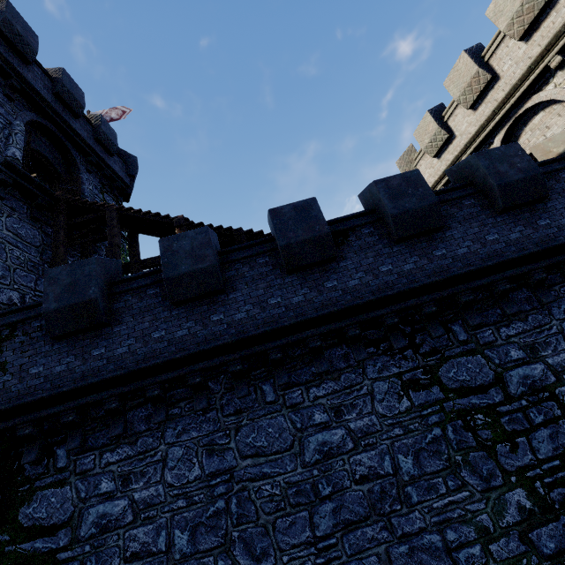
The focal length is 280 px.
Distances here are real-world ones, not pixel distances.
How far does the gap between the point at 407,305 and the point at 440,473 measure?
365 cm

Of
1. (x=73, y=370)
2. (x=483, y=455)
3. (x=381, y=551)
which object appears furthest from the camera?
(x=73, y=370)

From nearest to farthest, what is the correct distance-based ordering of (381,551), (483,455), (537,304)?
1. (381,551)
2. (483,455)
3. (537,304)

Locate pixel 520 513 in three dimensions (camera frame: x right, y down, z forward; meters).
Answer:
(4.82, 4.68, 5.72)

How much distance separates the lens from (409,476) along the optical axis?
6.05m

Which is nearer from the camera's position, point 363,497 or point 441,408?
point 363,497

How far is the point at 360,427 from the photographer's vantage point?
6449mm

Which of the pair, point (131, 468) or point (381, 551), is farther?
point (131, 468)

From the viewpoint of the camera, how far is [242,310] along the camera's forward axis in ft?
23.4

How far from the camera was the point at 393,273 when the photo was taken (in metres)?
7.27

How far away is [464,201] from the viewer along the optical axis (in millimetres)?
7949

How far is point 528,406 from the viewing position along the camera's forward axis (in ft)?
21.1

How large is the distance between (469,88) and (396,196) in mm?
8531

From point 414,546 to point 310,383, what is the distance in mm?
3624

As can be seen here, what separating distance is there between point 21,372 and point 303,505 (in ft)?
23.8

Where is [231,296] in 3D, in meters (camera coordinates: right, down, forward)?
(-1.31, 0.35, 7.28)

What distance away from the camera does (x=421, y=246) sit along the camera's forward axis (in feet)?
24.6

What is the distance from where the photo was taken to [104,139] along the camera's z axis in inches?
620

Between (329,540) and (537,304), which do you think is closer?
(329,540)

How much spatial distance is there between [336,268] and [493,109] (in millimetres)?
10433

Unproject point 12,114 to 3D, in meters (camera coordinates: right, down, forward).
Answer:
(-10.44, -6.51, 10.94)

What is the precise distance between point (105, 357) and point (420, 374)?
764cm

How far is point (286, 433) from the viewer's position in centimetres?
649
